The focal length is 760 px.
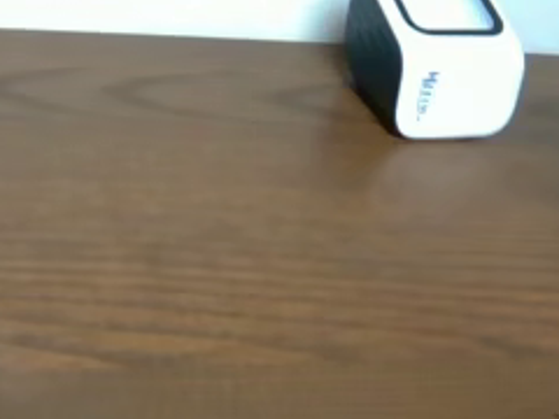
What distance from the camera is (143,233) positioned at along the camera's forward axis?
37.9 cm

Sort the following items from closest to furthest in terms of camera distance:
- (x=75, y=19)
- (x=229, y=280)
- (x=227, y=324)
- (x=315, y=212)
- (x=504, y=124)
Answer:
(x=227, y=324) < (x=229, y=280) < (x=315, y=212) < (x=504, y=124) < (x=75, y=19)

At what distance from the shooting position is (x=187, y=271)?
361mm

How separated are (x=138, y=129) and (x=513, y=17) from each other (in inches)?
13.83

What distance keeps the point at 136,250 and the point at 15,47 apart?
0.242 meters

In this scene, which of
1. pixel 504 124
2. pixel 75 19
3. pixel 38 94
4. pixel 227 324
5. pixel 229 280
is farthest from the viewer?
pixel 75 19

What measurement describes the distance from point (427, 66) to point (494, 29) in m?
0.061

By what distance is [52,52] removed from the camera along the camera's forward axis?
53.2cm

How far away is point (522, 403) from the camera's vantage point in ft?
1.085

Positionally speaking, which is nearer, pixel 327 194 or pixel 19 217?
pixel 19 217

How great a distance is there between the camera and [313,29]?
61.7cm

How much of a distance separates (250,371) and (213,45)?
1.108 feet

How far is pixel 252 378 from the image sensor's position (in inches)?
12.24

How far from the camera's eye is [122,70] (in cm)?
52.6

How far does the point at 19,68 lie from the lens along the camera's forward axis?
50.4 centimetres

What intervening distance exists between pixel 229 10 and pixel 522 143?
23.4 cm

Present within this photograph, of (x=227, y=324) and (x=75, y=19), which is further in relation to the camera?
(x=75, y=19)

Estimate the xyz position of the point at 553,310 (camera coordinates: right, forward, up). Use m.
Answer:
(0.133, 0.388, -0.050)

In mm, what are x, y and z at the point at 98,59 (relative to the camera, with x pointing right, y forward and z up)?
(-129, 534, 106)

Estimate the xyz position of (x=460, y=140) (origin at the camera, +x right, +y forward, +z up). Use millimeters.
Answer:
(117, 524, 44)

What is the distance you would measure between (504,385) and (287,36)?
0.362 m

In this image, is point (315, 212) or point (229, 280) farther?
point (315, 212)

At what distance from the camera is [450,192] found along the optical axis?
46.6 centimetres
